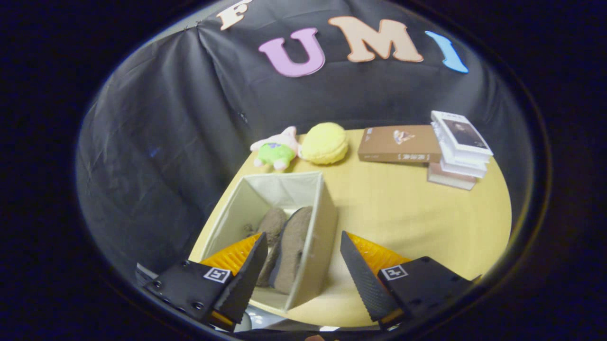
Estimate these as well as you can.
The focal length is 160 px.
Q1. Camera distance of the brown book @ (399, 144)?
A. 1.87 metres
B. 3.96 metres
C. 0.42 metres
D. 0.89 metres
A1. C

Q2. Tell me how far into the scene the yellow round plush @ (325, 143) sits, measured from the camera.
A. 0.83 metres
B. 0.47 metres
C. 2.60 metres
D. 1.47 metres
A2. B

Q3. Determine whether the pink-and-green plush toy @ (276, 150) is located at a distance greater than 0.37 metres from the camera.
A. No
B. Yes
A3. B

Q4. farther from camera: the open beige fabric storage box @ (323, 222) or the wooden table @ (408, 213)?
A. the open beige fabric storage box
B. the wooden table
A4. B

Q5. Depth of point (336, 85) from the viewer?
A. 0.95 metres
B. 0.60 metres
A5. B

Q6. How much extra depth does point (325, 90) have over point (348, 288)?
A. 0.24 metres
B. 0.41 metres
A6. B

